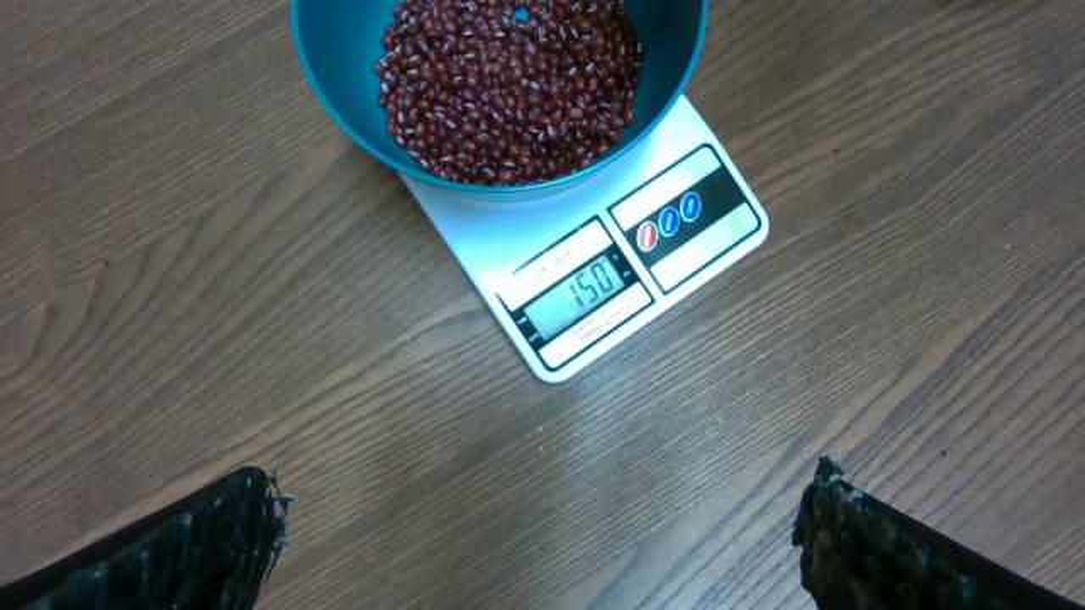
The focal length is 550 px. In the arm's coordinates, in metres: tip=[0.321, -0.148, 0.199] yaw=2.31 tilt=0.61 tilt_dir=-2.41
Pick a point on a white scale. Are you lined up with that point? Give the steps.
White scale: at (585, 256)
Going straight down, the gripper lands at: (538, 427)
Error right in the picture ≈ 0.023 m
Error up in the picture ≈ 0.090 m
Picture right, in the arm's axes = (cos(yaw), sin(yaw)) = (cos(2.31), sin(2.31)) = (-0.674, 0.739)
Picture up, in the arm's axes = (-sin(yaw), cos(yaw)) = (-0.739, -0.674)
Move = error right · picture right + error up · picture up = 0.023 · (-0.674, 0.739) + 0.090 · (-0.739, -0.674) = (-0.082, -0.044) m
New position = tip + move = (0.321, -0.148) + (-0.082, -0.044) = (0.239, -0.192) m
Length of the move = √((-0.082)² + (-0.044)²) = 0.093 m
Lined up (within 0.02 m)? 0.093 ≥ 0.02, so no
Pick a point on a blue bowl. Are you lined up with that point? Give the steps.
Blue bowl: at (341, 26)
Going straight down, the gripper lands at: (538, 427)
Error right in the picture ≈ -0.091 m
Error up in the picture ≈ 0.181 m
Picture right, in the arm's axes = (cos(yaw), sin(yaw)) = (cos(2.31), sin(2.31)) = (-0.674, 0.739)
Picture up, in the arm's axes = (-sin(yaw), cos(yaw)) = (-0.739, -0.674)
Move = error right · picture right + error up · picture up = -0.091 · (-0.674, 0.739) + 0.181 · (-0.739, -0.674) = (-0.072, -0.189) m
New position = tip + move = (0.321, -0.148) + (-0.072, -0.189) = (0.249, -0.337) m
Length of the move = √((-0.072)² + (-0.189)²) = 0.202 m
Lined up (within 0.02 m)? 0.202 ≥ 0.02, so no
